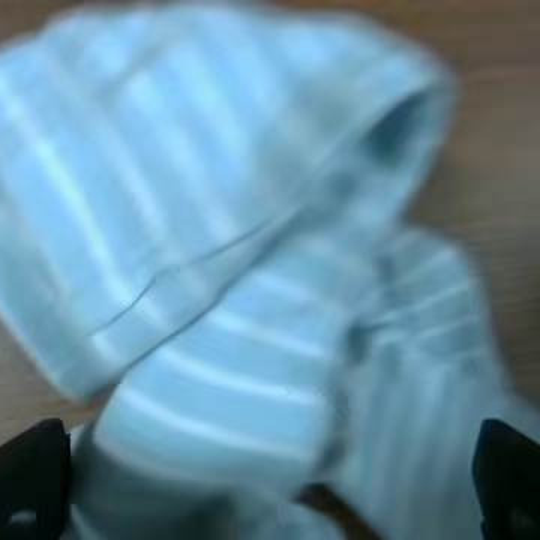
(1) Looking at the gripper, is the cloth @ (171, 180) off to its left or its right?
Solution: Left
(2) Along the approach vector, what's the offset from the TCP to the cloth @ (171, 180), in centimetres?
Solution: 2.1 centimetres
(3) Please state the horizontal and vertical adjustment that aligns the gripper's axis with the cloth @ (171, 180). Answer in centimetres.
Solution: Left: 2.0 centimetres; up: 4.6 centimetres
